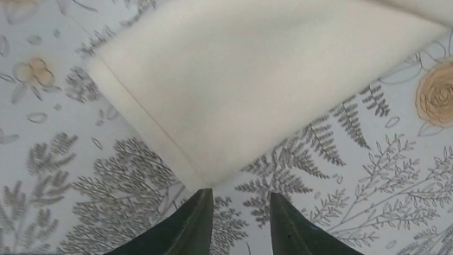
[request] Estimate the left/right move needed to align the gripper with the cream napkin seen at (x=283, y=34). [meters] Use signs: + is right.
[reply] 0.019
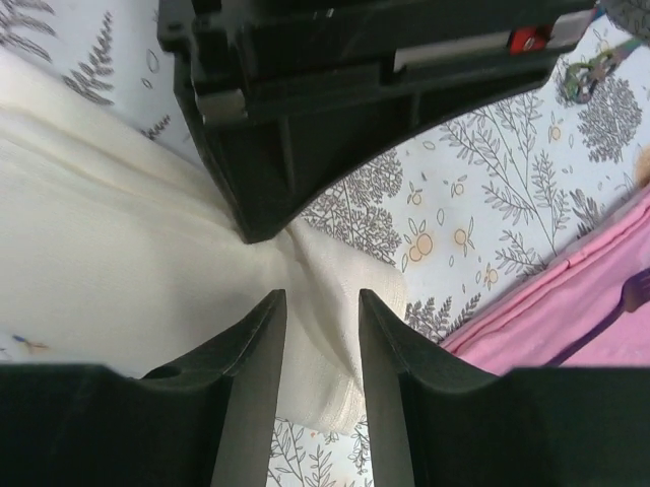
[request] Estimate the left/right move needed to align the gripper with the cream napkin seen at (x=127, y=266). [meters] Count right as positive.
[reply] -0.076
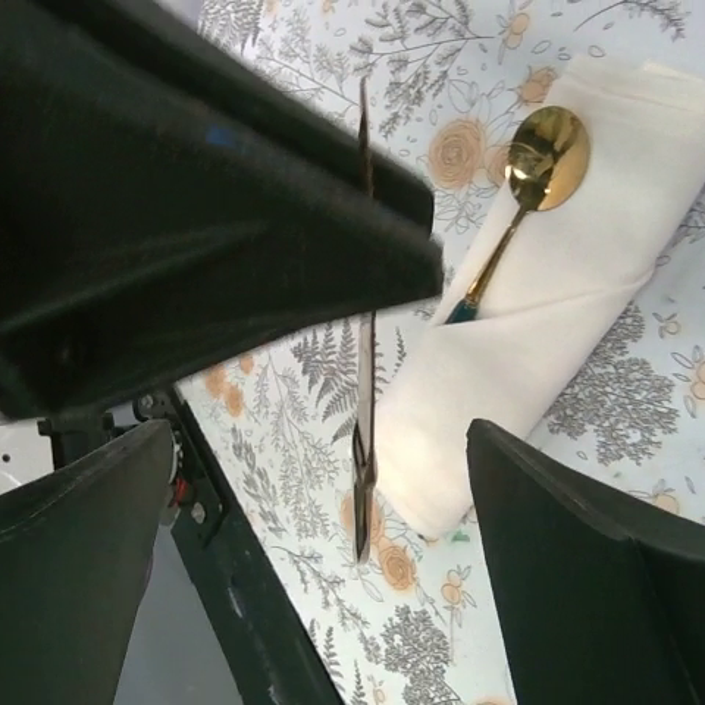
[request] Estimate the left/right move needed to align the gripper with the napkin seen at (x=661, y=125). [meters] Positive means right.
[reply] 0.132
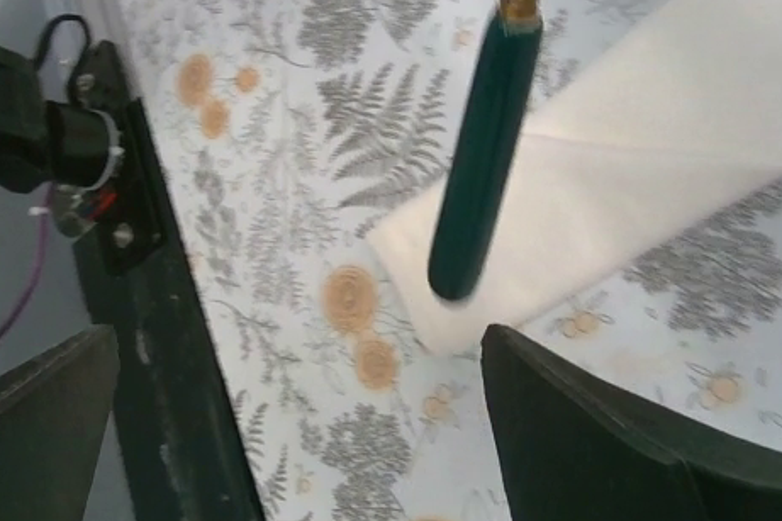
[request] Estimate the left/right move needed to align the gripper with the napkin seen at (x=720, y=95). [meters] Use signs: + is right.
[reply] 0.177
